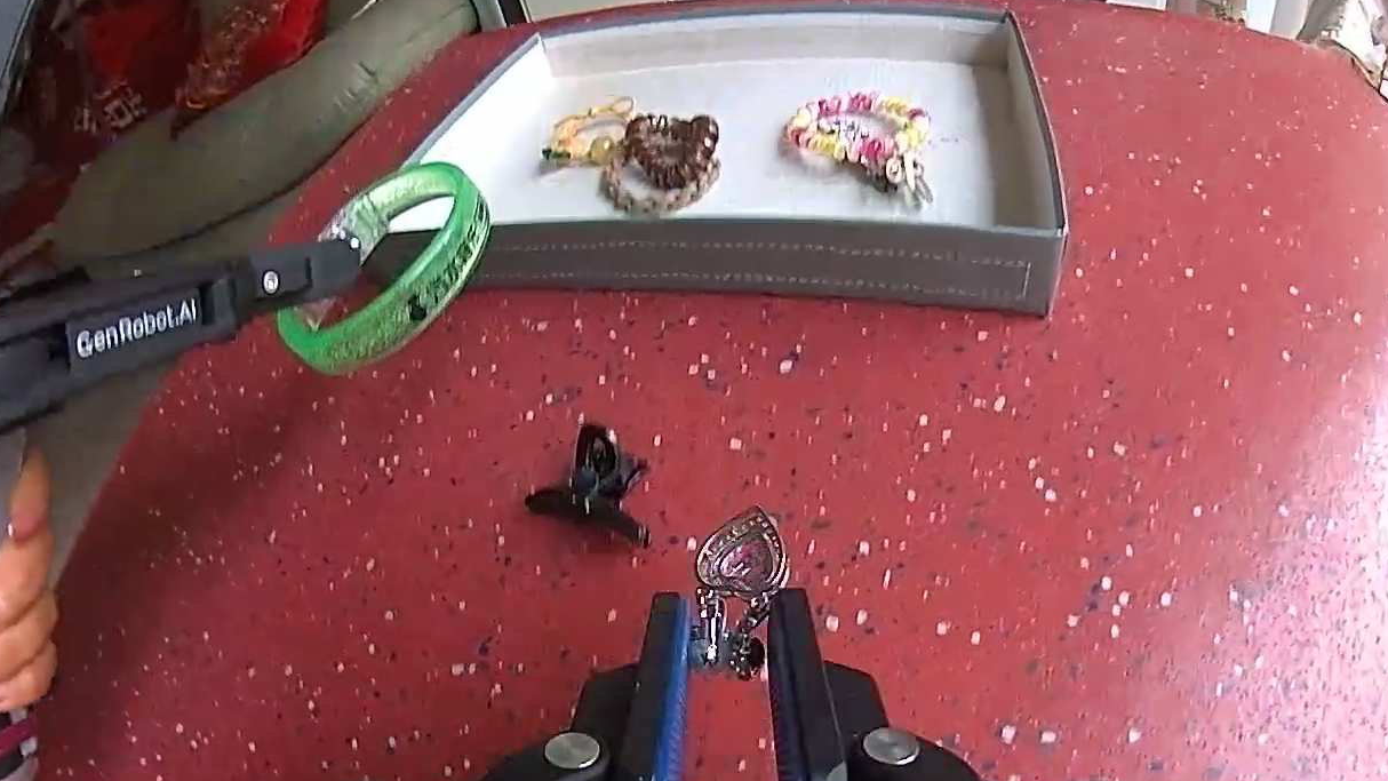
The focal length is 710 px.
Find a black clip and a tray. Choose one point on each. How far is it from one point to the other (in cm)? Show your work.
Black clip: pixel (599, 479), depth ≈ 19.7 cm
Tray: pixel (783, 222), depth ≈ 22.1 cm
Difference across the image ≈ 9.8 cm
Depth difference = 22.1 - 19.7 = 2.4 cm
Straight-line distance = sqrt(difference across the image^2 + depth difference^2) = sqrt(9.8^2 + 2.4^2) = 10.1 cm
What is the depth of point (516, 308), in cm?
27.5
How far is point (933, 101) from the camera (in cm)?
31.5
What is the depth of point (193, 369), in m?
0.313
